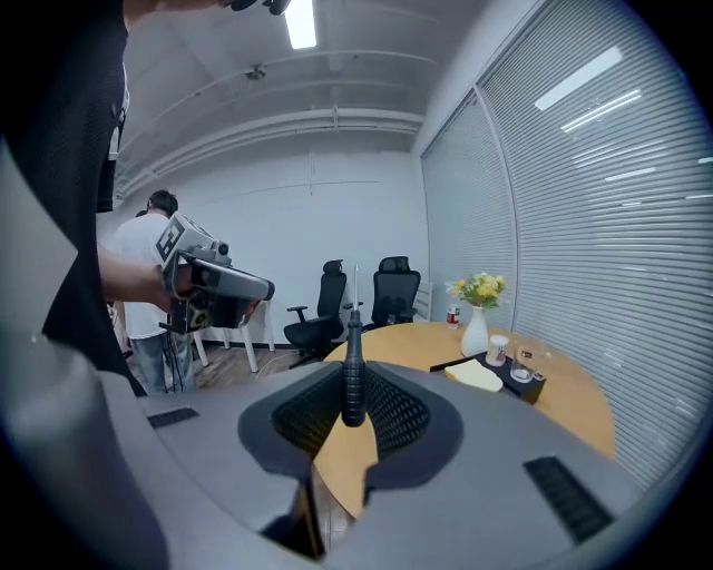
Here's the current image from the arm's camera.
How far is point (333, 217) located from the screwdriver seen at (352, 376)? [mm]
Approximately 2070 mm.

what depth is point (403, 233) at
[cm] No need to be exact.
Roughly 201 cm from the viewpoint.

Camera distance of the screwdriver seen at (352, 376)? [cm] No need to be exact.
11 cm.

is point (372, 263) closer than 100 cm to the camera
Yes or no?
no

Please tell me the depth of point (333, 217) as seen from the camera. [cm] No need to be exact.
Approximately 198 cm.

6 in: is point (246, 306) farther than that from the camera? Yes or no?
yes

